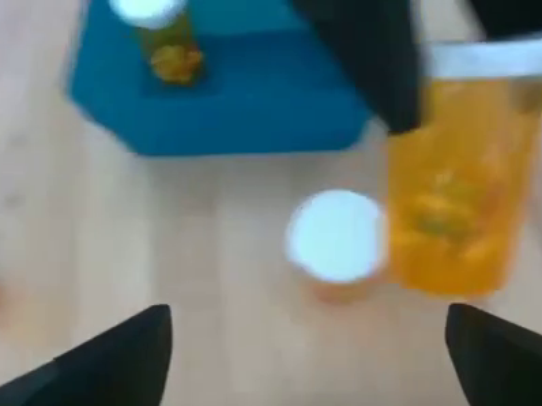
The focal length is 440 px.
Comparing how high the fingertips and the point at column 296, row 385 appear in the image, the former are higher.
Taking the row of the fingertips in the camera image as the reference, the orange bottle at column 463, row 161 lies above it.
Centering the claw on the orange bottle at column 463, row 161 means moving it 3.6 centimeters to the right and 3.9 centimeters up.
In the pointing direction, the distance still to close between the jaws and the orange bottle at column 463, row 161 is 1.1 centimeters.
